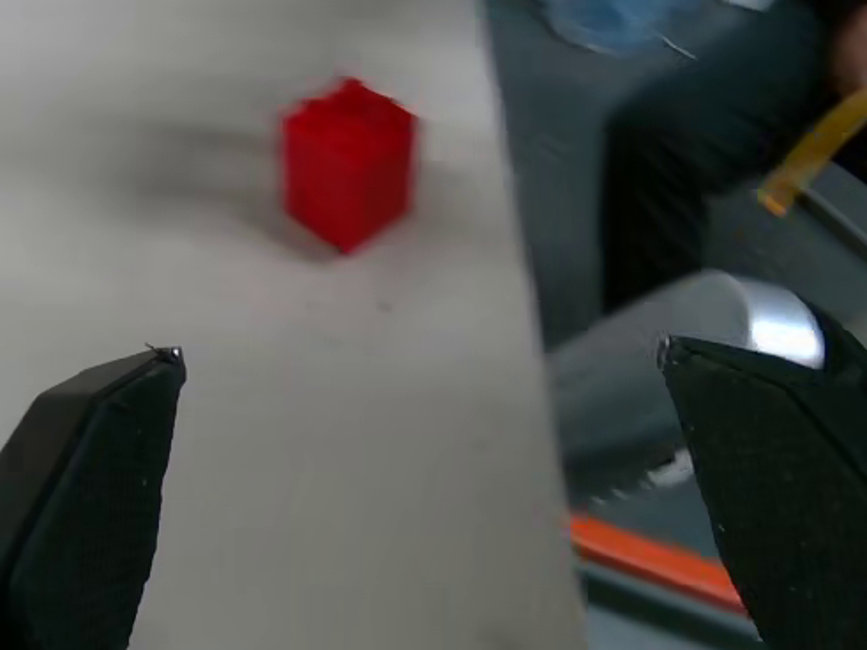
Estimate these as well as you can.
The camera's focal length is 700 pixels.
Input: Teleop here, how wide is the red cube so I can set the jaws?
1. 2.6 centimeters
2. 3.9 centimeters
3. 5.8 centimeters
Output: 2. 3.9 centimeters
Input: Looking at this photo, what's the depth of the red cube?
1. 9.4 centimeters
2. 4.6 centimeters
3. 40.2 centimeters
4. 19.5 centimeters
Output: 4. 19.5 centimeters
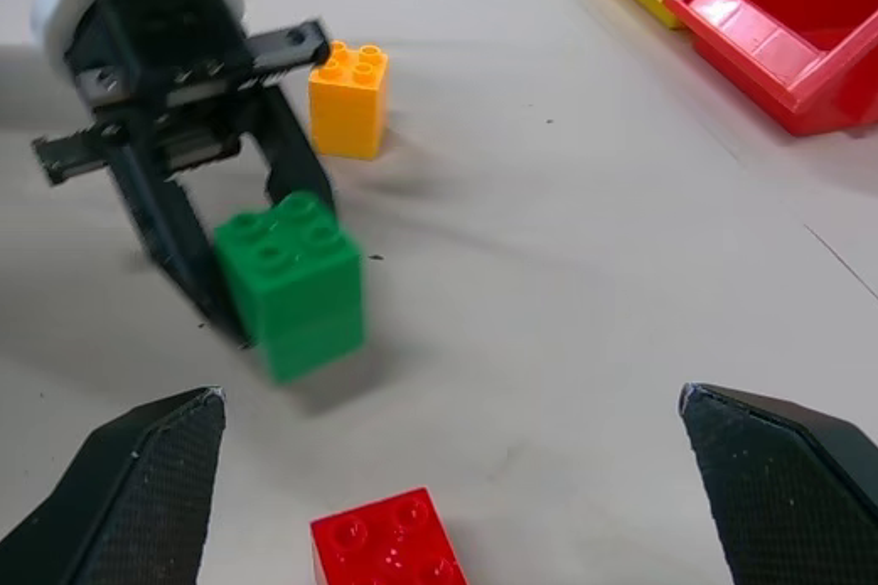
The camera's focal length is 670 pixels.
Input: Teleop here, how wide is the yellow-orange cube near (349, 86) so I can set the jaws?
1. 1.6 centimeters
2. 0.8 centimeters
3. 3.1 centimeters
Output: 3. 3.1 centimeters
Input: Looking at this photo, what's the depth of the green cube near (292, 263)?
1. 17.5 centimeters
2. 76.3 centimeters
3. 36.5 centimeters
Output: 1. 17.5 centimeters
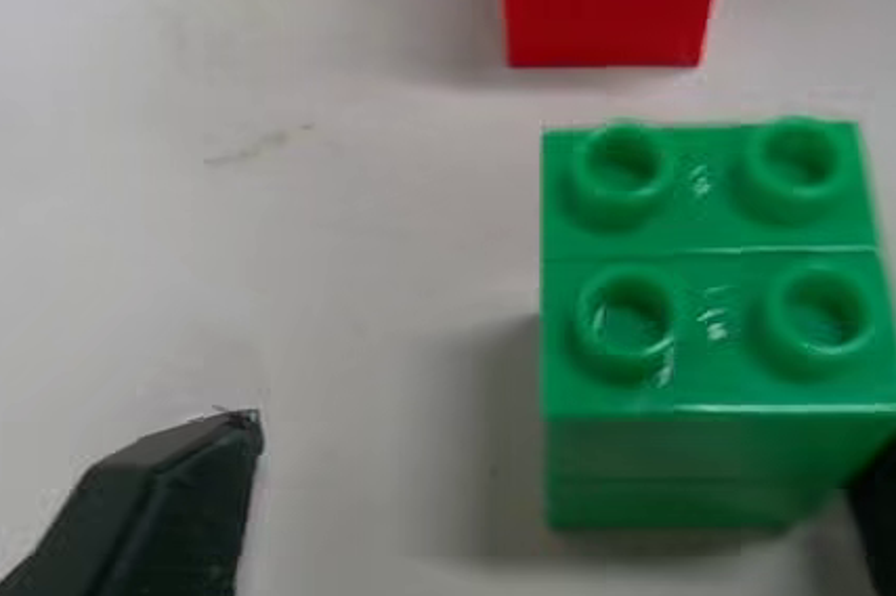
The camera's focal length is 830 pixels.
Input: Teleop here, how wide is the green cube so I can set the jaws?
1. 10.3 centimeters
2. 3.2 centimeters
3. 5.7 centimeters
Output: 2. 3.2 centimeters
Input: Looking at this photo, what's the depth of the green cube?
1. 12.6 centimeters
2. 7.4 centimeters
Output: 2. 7.4 centimeters
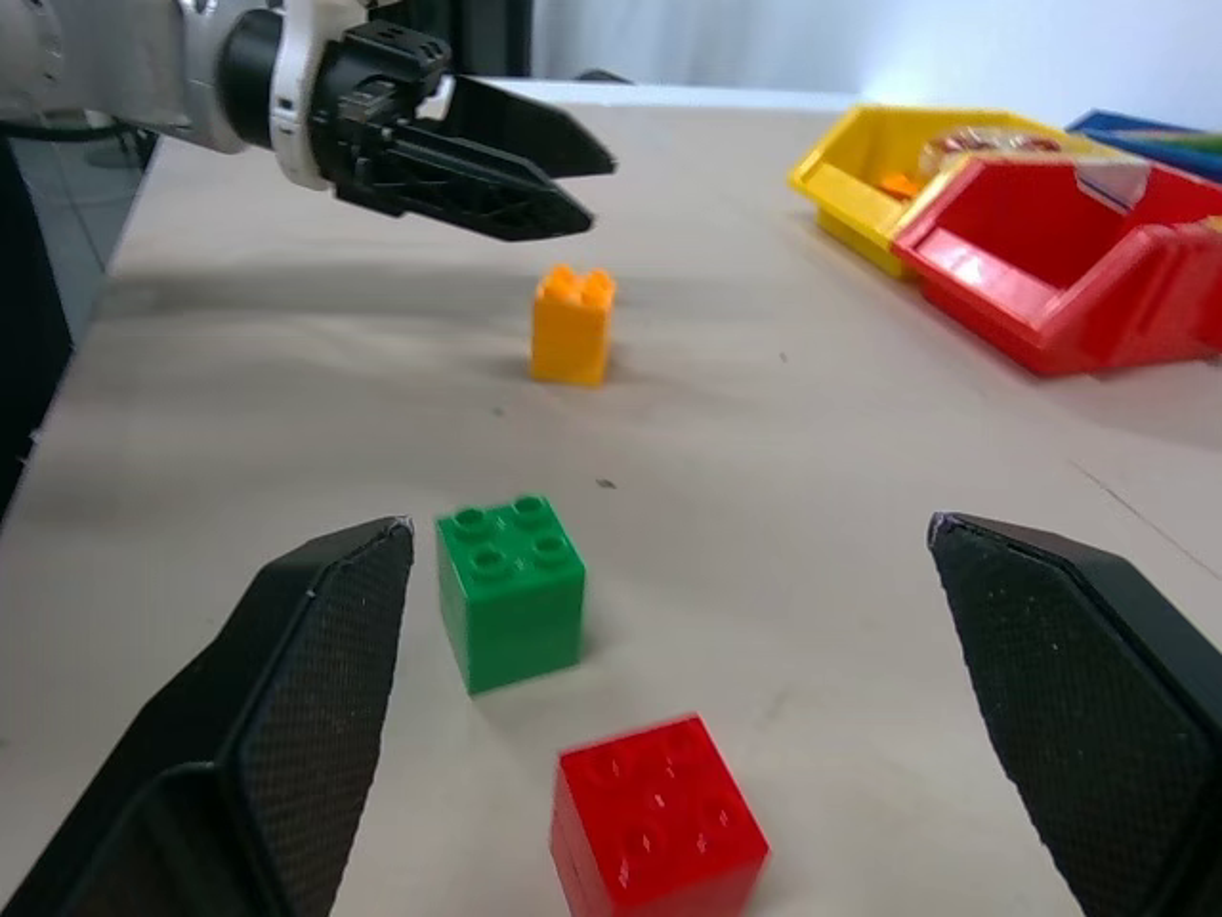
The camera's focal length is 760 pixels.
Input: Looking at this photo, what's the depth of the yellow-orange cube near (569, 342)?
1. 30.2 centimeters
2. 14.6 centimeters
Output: 1. 30.2 centimeters
